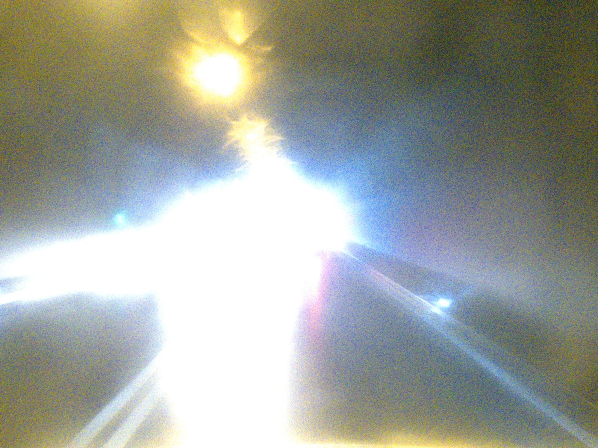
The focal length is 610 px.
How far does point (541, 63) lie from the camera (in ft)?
28.2

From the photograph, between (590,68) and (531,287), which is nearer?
(590,68)

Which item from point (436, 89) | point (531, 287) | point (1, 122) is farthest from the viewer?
point (436, 89)

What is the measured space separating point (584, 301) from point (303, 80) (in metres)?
11.5

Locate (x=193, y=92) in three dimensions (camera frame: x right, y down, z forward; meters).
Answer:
(-3.06, -3.65, 17.70)

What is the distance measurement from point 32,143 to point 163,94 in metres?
4.07

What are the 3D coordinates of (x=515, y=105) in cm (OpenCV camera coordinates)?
(367, -191, 1018)

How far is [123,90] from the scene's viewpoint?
54.6ft

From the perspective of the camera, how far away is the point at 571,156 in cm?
847

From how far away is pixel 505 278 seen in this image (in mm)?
10718

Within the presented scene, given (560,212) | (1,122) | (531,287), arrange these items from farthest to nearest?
(1,122) → (531,287) → (560,212)

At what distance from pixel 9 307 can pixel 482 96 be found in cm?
927

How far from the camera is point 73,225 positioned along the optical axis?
58.5 feet

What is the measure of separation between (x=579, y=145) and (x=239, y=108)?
44.9 ft

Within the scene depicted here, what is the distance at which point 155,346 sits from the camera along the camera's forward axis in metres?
6.77

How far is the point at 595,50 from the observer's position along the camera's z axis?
24.6 feet

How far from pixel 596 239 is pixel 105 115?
49.7 ft

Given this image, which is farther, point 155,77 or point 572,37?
point 155,77

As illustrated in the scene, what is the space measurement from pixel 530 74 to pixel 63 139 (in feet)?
41.9

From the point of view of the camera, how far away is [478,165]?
12532 millimetres

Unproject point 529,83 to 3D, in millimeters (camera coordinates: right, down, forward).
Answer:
(3641, -2106, 9479)

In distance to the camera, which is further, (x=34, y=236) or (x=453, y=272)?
(x=34, y=236)

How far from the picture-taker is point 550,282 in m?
8.87
